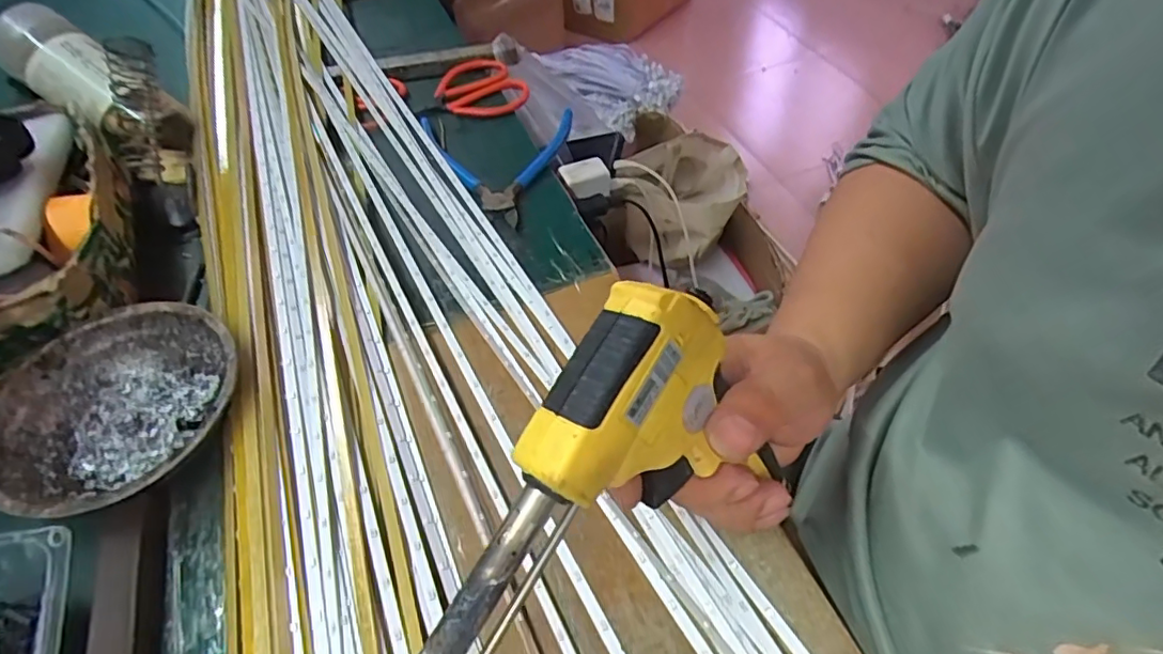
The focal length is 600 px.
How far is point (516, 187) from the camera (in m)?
0.492
